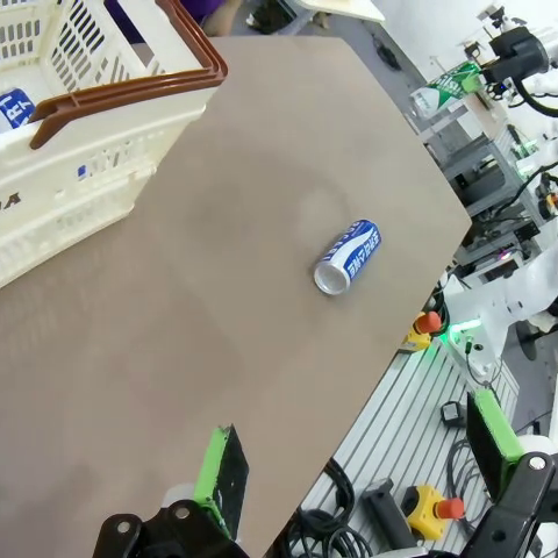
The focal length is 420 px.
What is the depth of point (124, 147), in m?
0.25
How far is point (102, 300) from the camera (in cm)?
34.1
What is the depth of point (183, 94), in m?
0.24
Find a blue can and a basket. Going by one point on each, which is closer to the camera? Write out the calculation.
Blue can: pixel (348, 256), depth ≈ 53.9 cm
Basket: pixel (45, 183), depth ≈ 21.0 cm
Comparison: 21.0 < 53.9
Closer to the camera: basket
